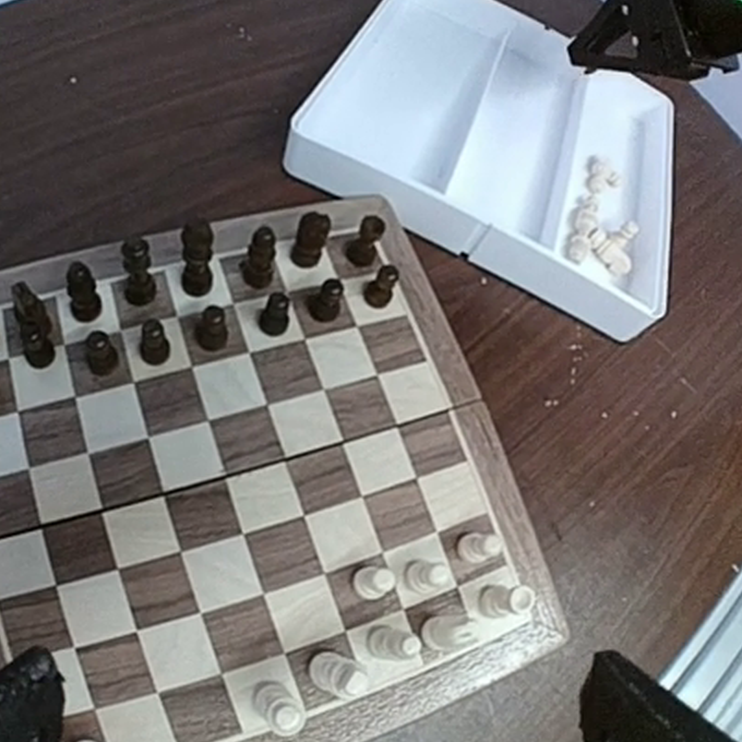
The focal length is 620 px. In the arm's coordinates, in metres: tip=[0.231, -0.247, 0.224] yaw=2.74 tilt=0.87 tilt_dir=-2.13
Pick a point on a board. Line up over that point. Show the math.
Board: at (163, 525)
Going straight down, the gripper lands at: (247, 658)
Offset right in the picture ~ -0.042 m
Offset up in the picture ~ 0.060 m
Picture right, in the arm's axes = (cos(yaw), sin(yaw)) = (cos(2.74), sin(2.74)) = (-0.920, 0.391)
Picture up, in the arm's axes = (-sin(yaw), cos(yaw)) = (-0.391, -0.920)
Move = offset right * picture right + offset up * picture up = -0.042 * (-0.920, 0.391) + 0.060 * (-0.391, -0.920) = (0.015, -0.072) m
New position = tip + move = (0.231, -0.247) + (0.015, -0.072) = (0.246, -0.319) m
Distance to move = sqrt(0.015**2 + (-0.072)**2) = 0.074 m
Lined up before the move (within 0.02 m)? 0.074 >= 0.02, so no
